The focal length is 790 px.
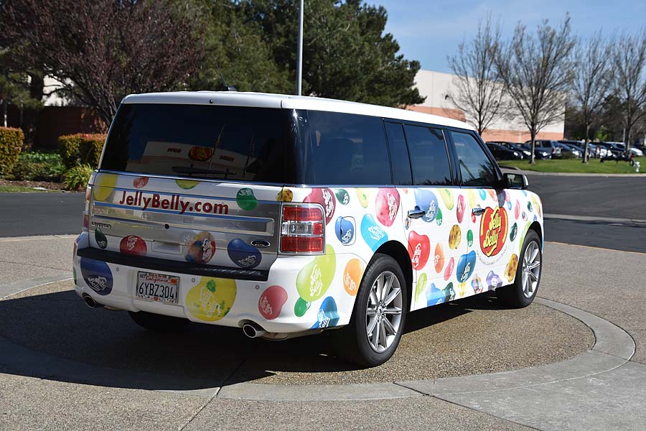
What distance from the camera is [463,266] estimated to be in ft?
22.7

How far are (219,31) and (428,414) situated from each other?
32713mm

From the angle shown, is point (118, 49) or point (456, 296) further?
point (118, 49)

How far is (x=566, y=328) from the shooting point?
24.1 feet

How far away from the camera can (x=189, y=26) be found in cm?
2803

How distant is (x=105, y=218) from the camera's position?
5.70 meters

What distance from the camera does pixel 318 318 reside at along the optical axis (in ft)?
16.9

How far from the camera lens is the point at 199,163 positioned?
5371mm

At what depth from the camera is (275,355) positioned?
6.08 m

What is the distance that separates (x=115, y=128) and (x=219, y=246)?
1.41m

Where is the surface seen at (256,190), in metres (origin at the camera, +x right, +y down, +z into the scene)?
(-0.43, -0.16, 5.11)

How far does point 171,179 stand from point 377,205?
4.80ft

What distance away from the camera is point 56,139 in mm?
41156

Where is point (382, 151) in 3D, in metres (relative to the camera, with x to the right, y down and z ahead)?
(0.46, -0.48, 5.98)

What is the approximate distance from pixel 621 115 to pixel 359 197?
60.6 m

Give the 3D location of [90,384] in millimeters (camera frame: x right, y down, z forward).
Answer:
(-1522, 1105, 5133)

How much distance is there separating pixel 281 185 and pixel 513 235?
11.7 feet

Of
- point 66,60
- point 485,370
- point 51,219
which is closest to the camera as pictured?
point 485,370

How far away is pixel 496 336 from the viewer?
6.97 metres

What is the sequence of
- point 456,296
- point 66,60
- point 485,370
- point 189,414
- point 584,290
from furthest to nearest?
point 66,60 → point 584,290 → point 456,296 → point 485,370 → point 189,414

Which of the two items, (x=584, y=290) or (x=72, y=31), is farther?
(x=72, y=31)

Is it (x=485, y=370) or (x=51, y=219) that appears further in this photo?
(x=51, y=219)

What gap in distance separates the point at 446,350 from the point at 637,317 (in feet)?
8.32
